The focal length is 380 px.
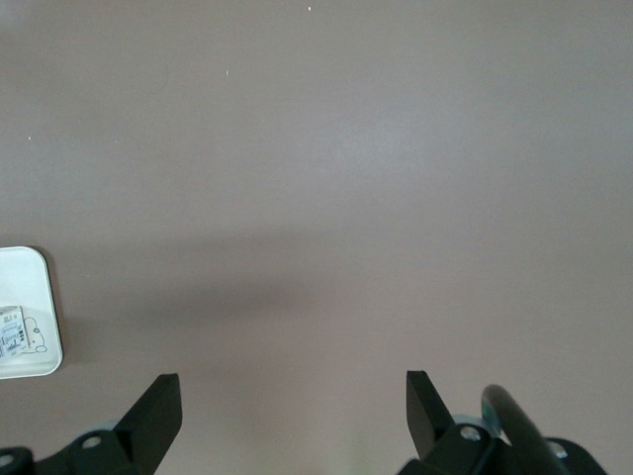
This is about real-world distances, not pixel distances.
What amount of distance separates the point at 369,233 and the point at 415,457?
416 millimetres

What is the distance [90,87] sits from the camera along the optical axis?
1.906ft

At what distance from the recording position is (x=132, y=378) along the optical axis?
2.132 feet

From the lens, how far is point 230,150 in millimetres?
597

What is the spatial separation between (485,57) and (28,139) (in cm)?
71.8

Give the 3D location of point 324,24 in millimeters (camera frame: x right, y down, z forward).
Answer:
(9, -323, 571)

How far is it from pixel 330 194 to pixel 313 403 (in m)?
0.360

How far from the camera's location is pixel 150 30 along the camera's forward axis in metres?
0.570

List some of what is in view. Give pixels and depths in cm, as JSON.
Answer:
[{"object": "tray", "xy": [41, 308], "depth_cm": 62.4}]

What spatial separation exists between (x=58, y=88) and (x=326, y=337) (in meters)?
0.575

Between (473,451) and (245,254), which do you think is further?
(245,254)

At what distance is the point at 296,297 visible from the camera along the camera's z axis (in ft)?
2.076

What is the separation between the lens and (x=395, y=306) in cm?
63.7

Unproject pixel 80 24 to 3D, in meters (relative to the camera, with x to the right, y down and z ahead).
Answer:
(-0.357, -0.322, 0.568)

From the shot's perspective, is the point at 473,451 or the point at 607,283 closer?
the point at 473,451

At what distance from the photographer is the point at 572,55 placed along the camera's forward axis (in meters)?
0.581

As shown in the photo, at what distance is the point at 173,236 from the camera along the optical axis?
61.6 centimetres
